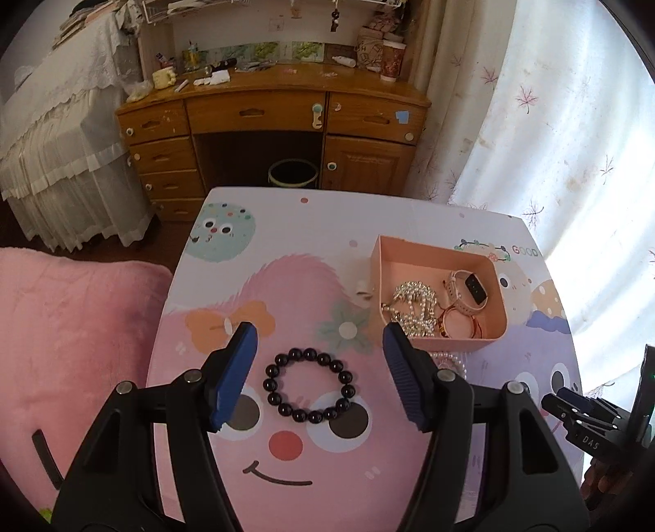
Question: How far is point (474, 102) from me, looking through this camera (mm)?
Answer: 471

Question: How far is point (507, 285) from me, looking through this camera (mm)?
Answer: 329

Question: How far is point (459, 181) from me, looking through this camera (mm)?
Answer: 565

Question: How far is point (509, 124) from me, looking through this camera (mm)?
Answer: 377

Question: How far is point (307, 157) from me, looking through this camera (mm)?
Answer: 1173

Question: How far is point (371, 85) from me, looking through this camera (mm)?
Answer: 696

